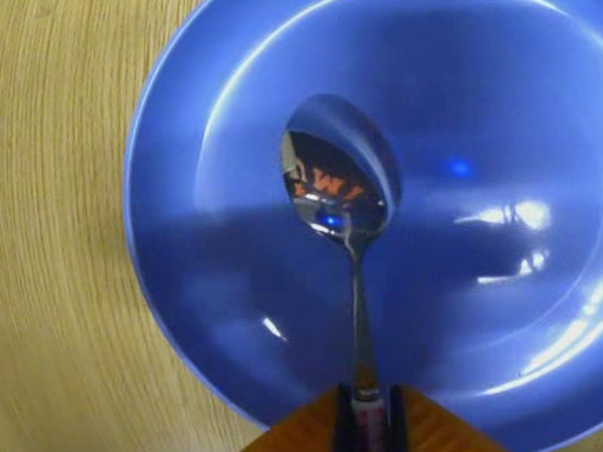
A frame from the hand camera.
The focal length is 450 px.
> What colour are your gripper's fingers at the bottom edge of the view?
Orange and black
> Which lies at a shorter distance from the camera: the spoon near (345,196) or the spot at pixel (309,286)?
the spoon near (345,196)
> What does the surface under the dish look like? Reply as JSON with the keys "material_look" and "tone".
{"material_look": "wood grain", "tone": "light brown"}
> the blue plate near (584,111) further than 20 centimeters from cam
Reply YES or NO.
NO
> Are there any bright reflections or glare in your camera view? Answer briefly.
Yes, bright glare on the shiny dish
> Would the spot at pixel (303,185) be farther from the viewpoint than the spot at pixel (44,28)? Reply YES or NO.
NO
